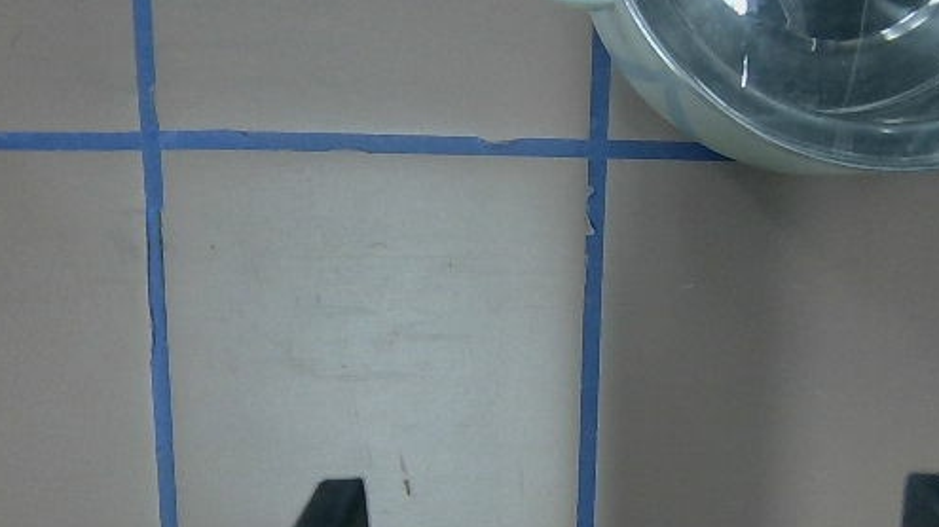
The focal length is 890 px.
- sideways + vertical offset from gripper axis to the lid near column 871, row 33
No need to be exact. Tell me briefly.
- It's 119 mm right and 100 mm up.
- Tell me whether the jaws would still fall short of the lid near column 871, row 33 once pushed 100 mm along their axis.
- yes
